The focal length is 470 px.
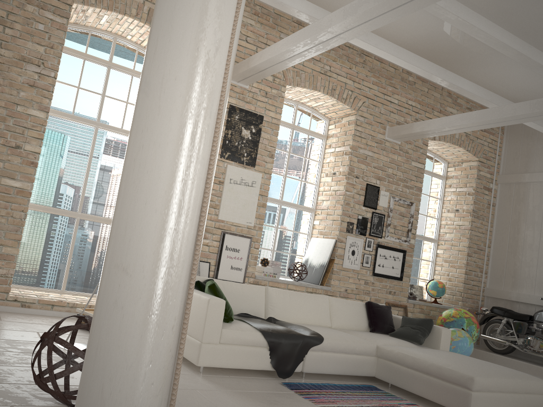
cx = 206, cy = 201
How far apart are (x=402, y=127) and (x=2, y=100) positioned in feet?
19.8

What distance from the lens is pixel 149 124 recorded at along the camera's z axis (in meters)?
1.15

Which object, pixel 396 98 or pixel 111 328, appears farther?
pixel 396 98

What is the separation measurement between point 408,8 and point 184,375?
3.76 m

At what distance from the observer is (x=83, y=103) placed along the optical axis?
6.46 m

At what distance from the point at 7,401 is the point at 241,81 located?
16.7 ft

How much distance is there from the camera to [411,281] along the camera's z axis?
30.4 ft

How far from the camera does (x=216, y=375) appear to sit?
420cm

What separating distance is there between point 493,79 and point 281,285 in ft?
16.8

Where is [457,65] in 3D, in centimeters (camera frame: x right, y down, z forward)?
(415, -223, 779)

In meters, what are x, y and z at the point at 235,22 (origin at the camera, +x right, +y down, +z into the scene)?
(0.08, -0.46, 1.22)

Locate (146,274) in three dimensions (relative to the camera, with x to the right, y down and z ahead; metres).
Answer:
(-0.14, 0.17, 1.10)

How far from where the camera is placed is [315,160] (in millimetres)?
8230

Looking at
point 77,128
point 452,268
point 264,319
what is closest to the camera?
point 264,319

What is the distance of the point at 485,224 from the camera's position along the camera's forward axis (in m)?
9.21

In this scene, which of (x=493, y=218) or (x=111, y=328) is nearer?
(x=111, y=328)

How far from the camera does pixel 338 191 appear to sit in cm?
776

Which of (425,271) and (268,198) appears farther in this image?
(425,271)

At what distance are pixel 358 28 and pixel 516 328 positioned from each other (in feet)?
21.1

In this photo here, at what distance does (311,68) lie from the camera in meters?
7.35

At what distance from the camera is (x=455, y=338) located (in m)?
6.73

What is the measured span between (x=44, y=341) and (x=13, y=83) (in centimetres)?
349

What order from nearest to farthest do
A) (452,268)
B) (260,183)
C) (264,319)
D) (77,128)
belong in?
(264,319) < (77,128) < (260,183) < (452,268)
